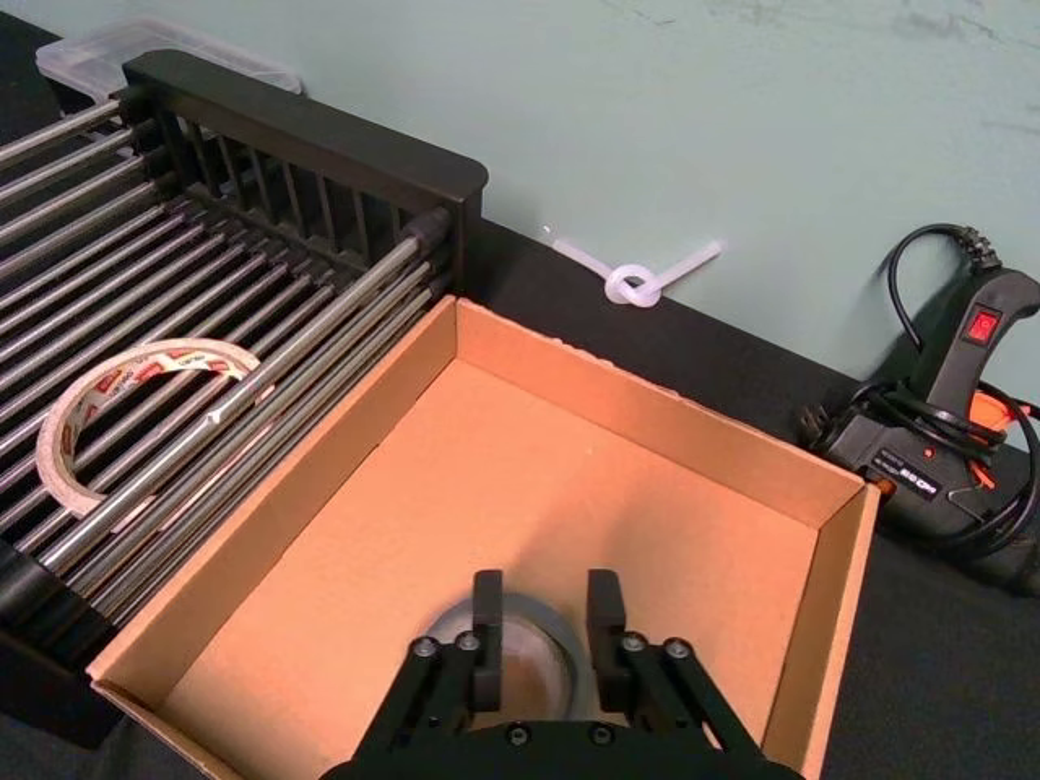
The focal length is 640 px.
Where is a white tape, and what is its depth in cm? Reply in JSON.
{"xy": [114, 377], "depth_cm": 27.9}
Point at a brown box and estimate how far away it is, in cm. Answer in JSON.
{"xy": [493, 447], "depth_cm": 29.2}
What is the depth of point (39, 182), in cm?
30.9
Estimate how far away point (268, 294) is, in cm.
33.9
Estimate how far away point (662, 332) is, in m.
0.346
